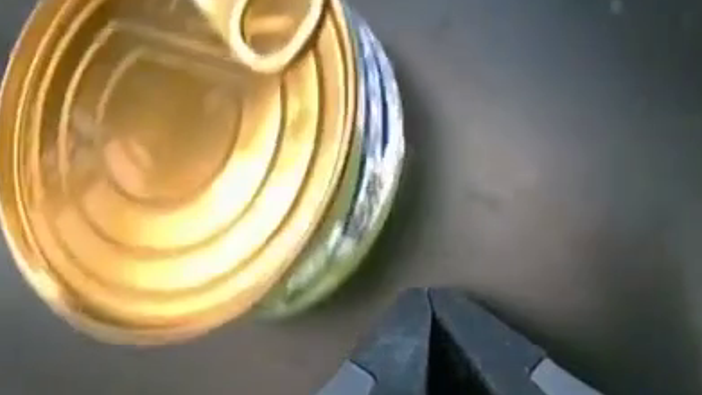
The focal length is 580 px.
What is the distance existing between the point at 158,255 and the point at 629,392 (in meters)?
0.094

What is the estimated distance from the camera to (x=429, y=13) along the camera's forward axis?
13.4 cm

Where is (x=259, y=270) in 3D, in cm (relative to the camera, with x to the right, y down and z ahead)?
(-1.6, 1.3, 10.4)

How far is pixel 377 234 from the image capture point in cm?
13.1

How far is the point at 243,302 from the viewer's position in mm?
103

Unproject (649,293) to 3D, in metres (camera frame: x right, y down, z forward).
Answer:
(0.057, 0.018, 0.108)

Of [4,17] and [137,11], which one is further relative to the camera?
[4,17]

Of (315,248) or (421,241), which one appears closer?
(315,248)

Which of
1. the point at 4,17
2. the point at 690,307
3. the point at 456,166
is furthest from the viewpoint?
the point at 4,17

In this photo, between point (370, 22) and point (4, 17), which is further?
point (4, 17)

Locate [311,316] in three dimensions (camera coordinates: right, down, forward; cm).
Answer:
(-0.9, 2.8, 13.5)

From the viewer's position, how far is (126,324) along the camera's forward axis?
11.0cm

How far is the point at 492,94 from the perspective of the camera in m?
0.126

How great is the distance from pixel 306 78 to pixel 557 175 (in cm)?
5.4

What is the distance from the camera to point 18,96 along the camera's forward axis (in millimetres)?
123

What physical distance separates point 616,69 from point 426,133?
4.1 centimetres

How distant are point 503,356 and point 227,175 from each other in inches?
2.44

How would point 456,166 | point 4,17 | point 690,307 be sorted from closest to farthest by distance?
point 690,307, point 456,166, point 4,17

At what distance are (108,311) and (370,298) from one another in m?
0.054

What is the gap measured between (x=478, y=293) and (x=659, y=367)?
37 mm

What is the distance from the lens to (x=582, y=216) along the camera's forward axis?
0.115 m

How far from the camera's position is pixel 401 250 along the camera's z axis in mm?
129

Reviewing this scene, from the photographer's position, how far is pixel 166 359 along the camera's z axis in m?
0.150
